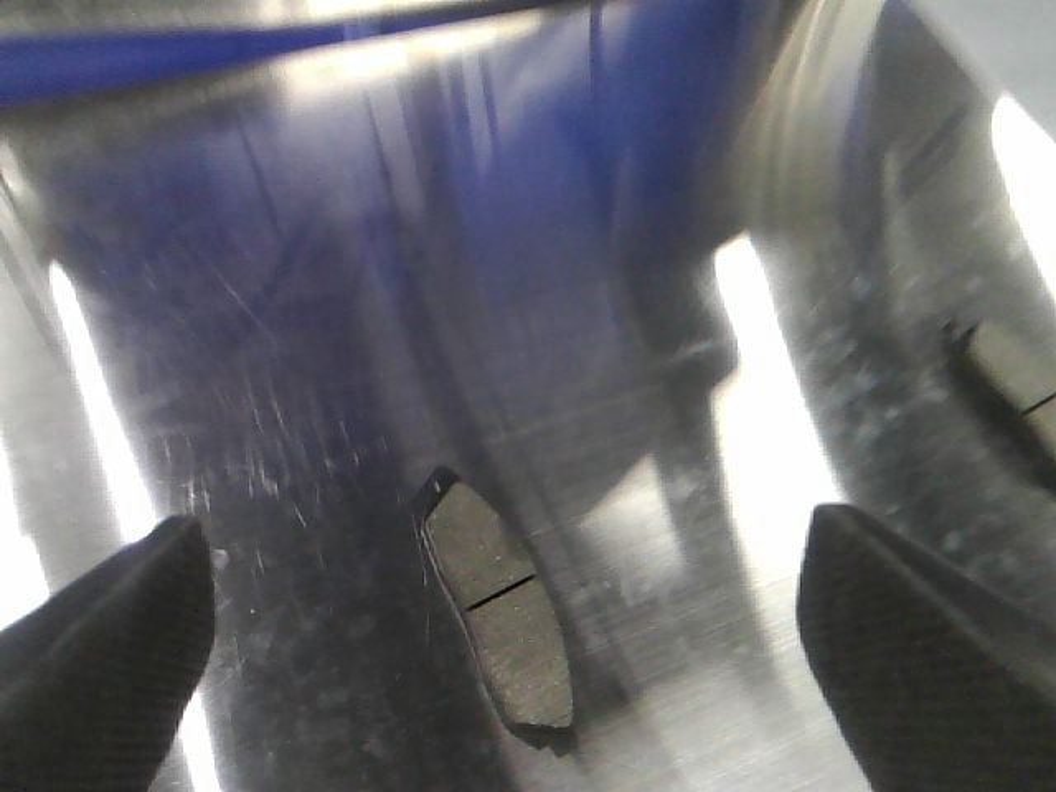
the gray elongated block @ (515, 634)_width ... 3.4 centimeters.
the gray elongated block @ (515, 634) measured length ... 9.9 centimeters.
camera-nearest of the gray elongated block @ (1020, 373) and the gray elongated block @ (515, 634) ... The gray elongated block @ (515, 634).
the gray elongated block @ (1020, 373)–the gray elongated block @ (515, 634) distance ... 27.5 centimeters.
